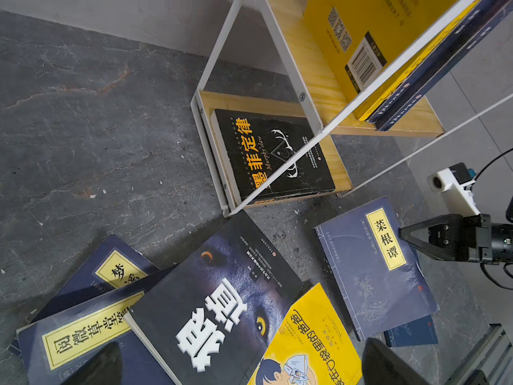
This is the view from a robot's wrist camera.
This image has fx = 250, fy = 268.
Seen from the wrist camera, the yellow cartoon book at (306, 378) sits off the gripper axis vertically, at 0.25 m down.
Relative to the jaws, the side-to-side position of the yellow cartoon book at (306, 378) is 0.09 m to the right.
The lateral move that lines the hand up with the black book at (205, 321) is 0.04 m to the left.
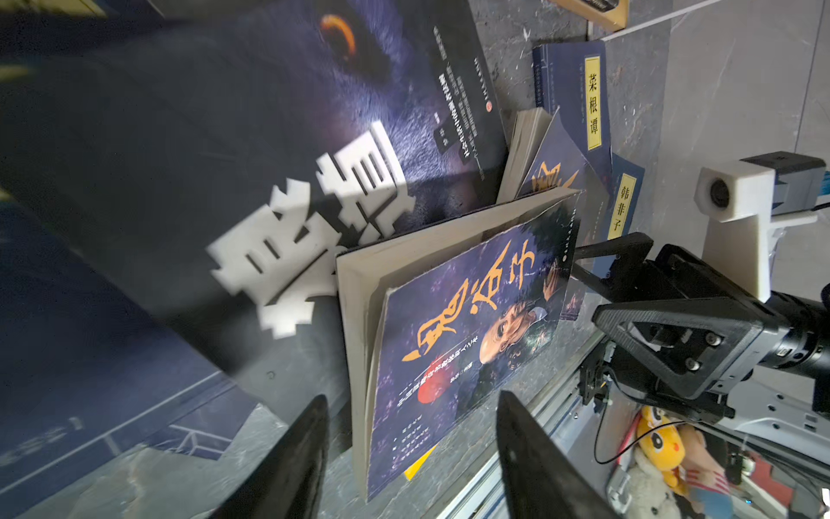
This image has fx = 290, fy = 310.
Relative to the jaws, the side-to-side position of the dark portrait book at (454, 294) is 0.02 m to the right.
